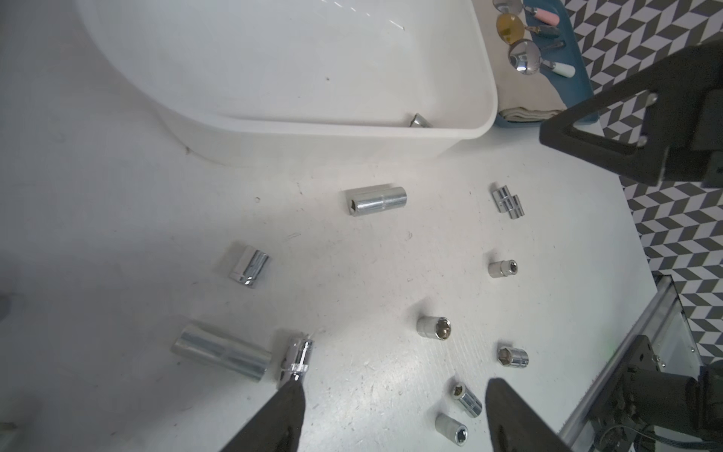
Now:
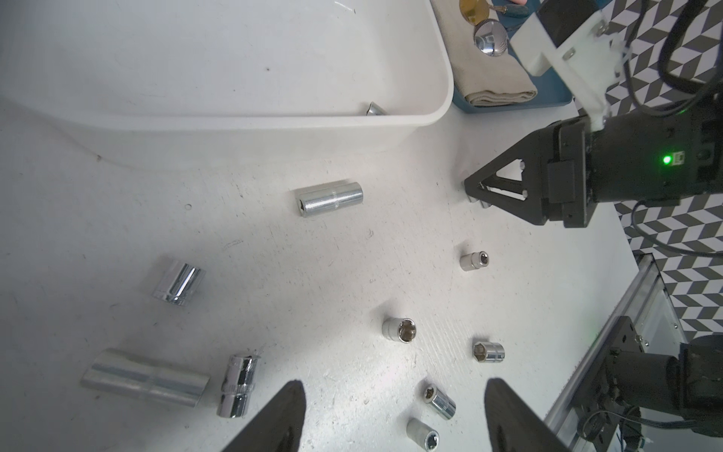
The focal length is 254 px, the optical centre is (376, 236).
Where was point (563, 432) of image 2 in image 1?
[579, 443]
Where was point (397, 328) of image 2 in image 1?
[433, 325]
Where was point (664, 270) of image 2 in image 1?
[683, 293]
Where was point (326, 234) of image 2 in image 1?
[371, 233]
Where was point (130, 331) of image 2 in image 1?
[207, 306]
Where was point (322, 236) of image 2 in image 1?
[367, 235]
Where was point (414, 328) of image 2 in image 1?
[448, 327]
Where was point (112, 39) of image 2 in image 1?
[201, 48]
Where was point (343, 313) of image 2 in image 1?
[383, 308]
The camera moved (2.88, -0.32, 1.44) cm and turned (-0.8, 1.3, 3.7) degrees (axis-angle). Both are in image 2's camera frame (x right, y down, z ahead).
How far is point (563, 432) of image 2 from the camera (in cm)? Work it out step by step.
Match in image 1: (579, 443)
Lens distortion: small, but non-square pixels can throw off triangulation
Estimated depth ≈ 27.1 cm
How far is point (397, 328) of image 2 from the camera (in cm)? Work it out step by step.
Match in image 1: (433, 325)
Lens distortion: small
With the camera's turn undone = (433, 325) rotated by (0.8, -1.3, -3.7) degrees = (432, 317)
Disparity in x = 432 - 397 = 35 px
Pixels from centre = 432 - 376 = 56 px
Depth = (focal length * move right - pixels from centre * move ahead) / disparity = (254 * 2.88 - 56 * 1.44) / 35 = (731.52 - 80.64) / 35 = 650.88 / 35 = 18.6 cm
